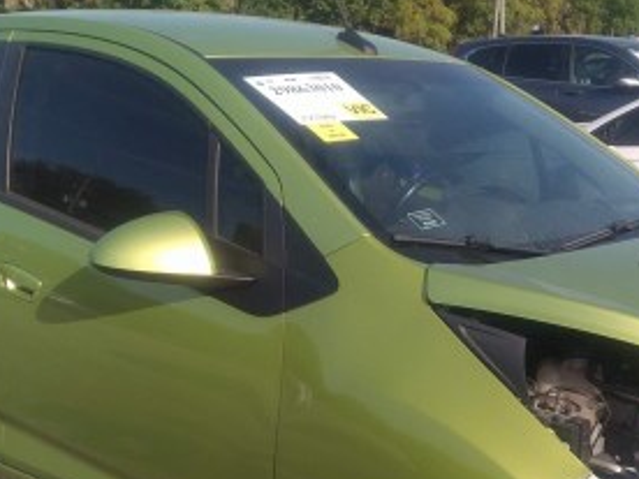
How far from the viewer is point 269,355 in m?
2.77

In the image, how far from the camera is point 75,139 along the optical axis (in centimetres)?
347

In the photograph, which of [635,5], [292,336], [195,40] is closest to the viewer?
[292,336]

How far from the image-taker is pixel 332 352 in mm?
2649

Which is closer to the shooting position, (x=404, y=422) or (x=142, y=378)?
(x=404, y=422)

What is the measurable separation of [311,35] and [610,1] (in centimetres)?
3816

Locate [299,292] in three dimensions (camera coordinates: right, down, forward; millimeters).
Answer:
(-47, 130, 2762)

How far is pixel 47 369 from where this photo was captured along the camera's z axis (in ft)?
11.1

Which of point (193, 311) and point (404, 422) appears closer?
point (404, 422)

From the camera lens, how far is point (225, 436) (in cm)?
289

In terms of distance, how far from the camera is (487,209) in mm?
3075

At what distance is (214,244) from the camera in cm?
288

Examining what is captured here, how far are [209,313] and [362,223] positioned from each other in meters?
0.46

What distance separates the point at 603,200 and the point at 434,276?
3.33ft

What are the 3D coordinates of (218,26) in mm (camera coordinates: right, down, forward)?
(-306, -657, 3668)

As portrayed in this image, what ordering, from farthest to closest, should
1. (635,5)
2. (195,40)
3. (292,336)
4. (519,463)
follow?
1. (635,5)
2. (195,40)
3. (292,336)
4. (519,463)

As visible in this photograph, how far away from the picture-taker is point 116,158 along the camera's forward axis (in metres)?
3.34

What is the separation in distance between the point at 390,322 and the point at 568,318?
0.42m

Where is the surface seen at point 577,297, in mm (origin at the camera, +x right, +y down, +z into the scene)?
(581, 128, 2502)

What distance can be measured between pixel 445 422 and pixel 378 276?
1.43ft

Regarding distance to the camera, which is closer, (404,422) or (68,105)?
(404,422)

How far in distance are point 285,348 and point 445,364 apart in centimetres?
44

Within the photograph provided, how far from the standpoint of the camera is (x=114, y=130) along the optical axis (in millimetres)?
3377
